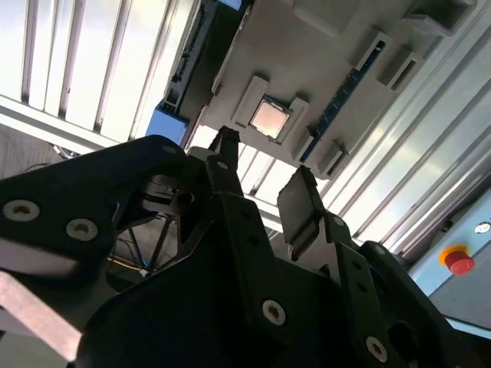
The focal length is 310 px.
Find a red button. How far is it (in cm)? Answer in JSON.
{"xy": [459, 262], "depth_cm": 36.7}
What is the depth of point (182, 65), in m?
0.162
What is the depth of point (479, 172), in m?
0.366
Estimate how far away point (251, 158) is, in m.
0.364
